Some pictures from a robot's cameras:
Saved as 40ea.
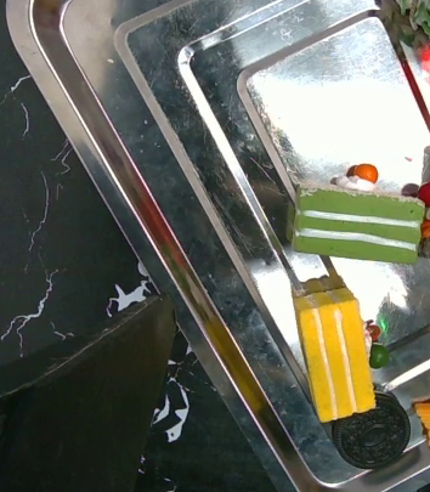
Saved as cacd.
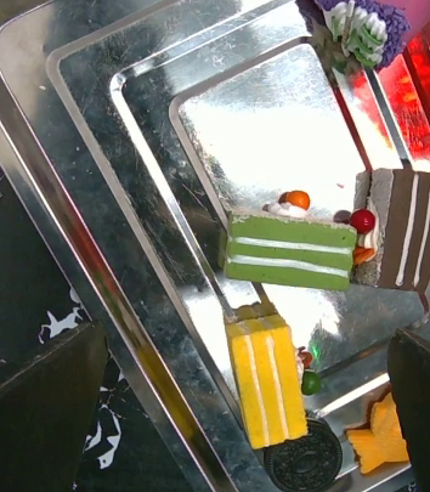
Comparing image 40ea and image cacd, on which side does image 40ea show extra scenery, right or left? left
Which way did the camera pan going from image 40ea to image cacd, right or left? right
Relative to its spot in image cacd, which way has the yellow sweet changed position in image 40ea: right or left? right
